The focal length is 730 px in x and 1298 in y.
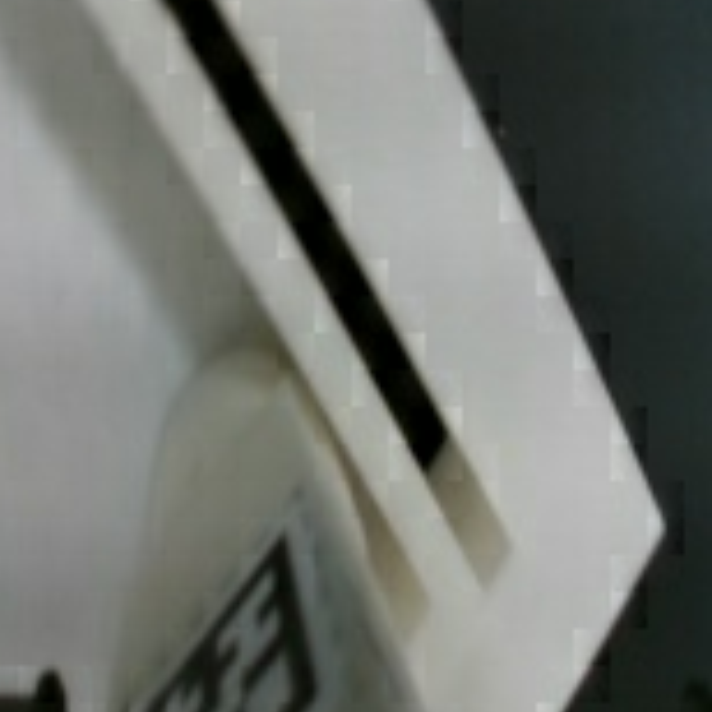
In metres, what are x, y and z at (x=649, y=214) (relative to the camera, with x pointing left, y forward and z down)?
(-0.058, 0.147, -0.016)

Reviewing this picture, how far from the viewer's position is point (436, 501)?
0.122 metres

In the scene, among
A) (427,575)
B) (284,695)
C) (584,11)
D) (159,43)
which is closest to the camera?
(284,695)

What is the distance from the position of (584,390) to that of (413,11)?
0.044 meters

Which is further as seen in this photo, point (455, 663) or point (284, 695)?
point (455, 663)

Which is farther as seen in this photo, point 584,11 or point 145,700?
point 584,11

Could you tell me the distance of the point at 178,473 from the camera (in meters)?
0.114

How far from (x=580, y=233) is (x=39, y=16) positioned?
100 millimetres

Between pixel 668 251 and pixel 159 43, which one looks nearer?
pixel 159 43

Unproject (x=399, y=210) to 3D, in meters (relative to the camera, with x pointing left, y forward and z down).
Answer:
(-0.006, 0.105, -0.012)

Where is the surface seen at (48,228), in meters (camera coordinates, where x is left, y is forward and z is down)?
(0.051, 0.119, -0.012)

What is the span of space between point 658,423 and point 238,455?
95 millimetres

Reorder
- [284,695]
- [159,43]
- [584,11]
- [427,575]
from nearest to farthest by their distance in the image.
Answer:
[284,695] → [159,43] → [427,575] → [584,11]

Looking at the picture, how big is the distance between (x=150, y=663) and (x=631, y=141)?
0.106 metres

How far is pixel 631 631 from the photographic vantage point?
0.531 feet

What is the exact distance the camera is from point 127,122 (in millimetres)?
119

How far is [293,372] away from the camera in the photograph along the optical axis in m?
0.117

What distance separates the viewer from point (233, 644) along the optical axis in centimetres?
7.8

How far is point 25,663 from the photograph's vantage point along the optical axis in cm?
12.9

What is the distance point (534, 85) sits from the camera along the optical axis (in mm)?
137

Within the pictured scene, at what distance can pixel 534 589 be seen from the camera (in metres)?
0.121

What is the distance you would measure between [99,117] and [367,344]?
0.050 meters

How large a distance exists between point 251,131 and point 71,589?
0.057 metres
